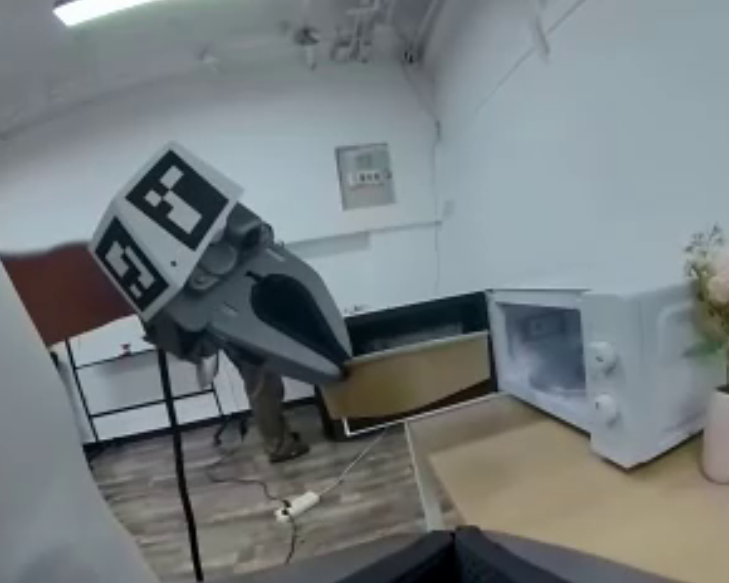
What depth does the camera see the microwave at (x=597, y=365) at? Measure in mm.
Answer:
Roughly 406mm from the viewpoint.
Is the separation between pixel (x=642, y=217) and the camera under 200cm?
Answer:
yes
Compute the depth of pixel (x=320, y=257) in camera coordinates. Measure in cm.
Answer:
Around 321.8cm.
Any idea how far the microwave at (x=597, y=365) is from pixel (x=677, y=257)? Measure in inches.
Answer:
Close to 37.2in.
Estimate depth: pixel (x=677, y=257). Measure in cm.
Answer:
It's about 97.7cm away.
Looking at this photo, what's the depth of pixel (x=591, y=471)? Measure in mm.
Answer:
Close to 423mm.
